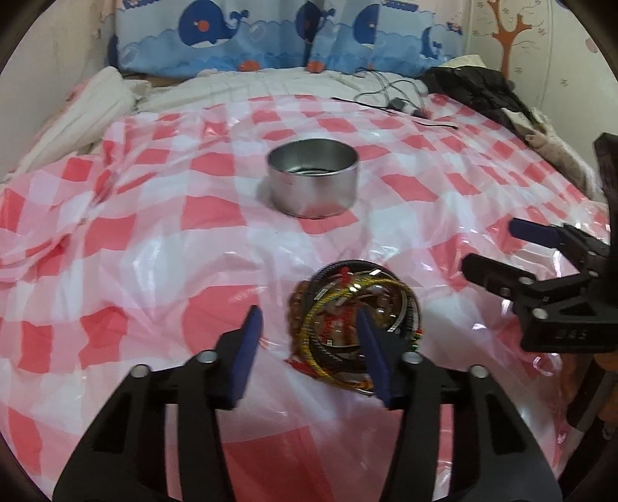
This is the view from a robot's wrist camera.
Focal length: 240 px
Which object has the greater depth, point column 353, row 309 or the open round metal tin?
open round metal tin

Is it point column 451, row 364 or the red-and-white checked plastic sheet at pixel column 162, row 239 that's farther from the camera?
red-and-white checked plastic sheet at pixel column 162, row 239

